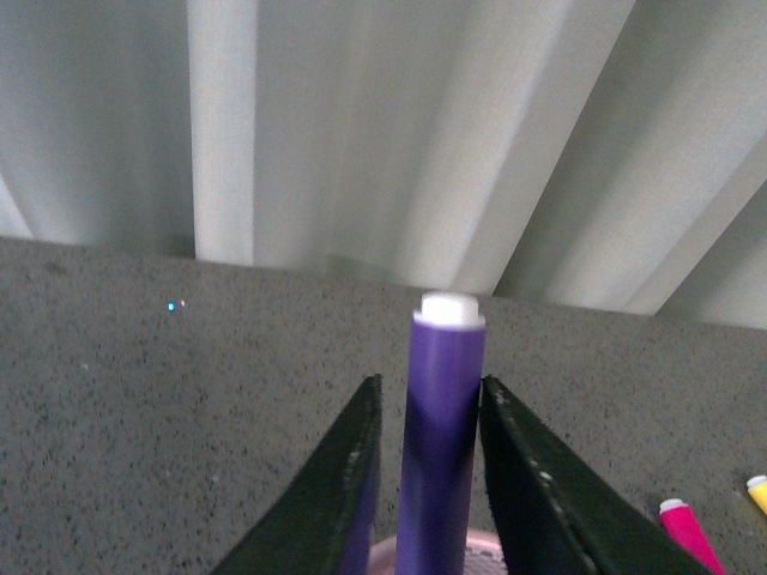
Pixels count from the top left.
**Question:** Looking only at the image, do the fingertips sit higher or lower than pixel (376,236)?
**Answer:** lower

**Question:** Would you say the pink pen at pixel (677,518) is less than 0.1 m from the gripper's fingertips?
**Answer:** no

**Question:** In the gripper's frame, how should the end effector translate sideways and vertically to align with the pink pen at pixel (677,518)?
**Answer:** 0.150 m to the right, 0.163 m down

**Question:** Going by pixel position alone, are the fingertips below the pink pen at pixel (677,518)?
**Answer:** no

